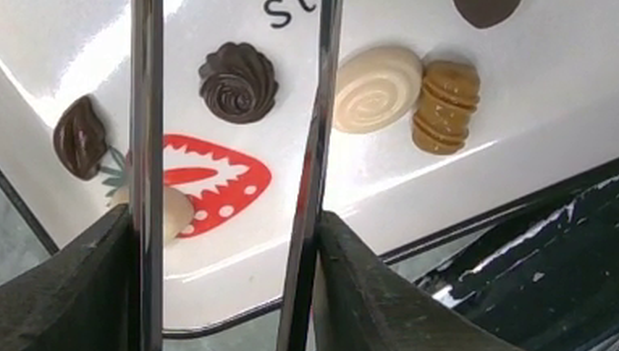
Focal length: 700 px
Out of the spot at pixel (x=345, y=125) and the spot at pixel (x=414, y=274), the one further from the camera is the spot at pixel (x=414, y=274).
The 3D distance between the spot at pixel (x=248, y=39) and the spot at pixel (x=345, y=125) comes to 0.047 m.
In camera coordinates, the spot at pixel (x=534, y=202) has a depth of 0.261 m.
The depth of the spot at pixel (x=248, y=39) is 0.249 m.
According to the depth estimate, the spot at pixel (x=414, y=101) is 0.247 m from the camera.
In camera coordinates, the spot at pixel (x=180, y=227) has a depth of 0.280 m.
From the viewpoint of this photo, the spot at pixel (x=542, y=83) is 0.252 m away.
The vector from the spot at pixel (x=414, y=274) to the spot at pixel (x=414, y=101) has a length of 0.083 m.
